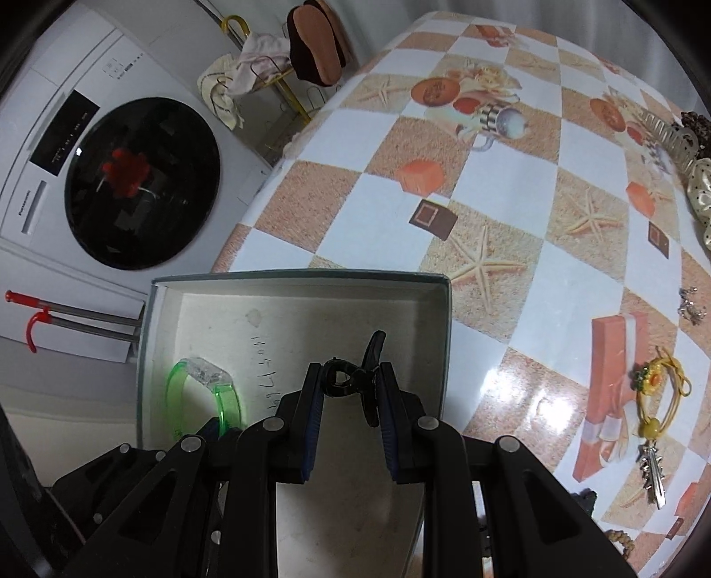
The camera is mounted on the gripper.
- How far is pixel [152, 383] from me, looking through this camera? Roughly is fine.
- 0.17 meters
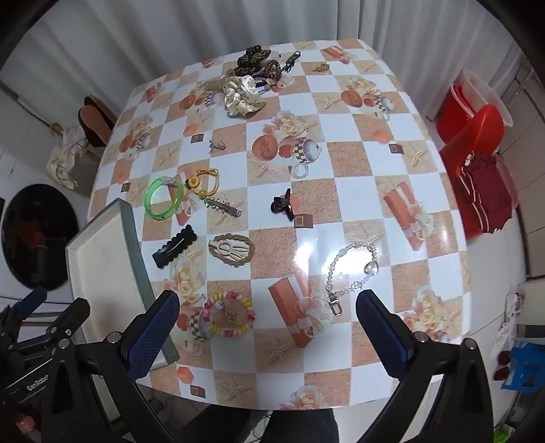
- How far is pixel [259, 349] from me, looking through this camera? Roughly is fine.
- 0.25 meters
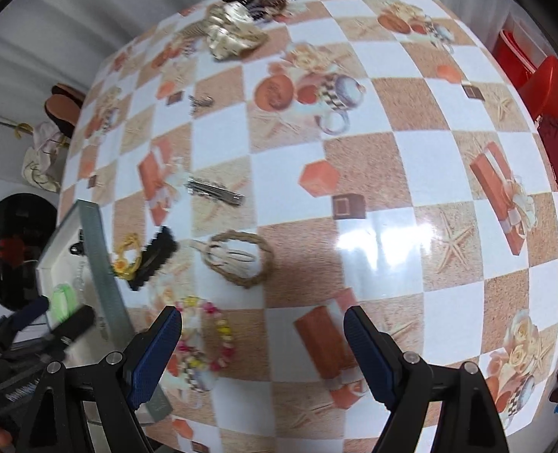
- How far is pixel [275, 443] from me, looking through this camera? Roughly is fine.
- 0.15 meters
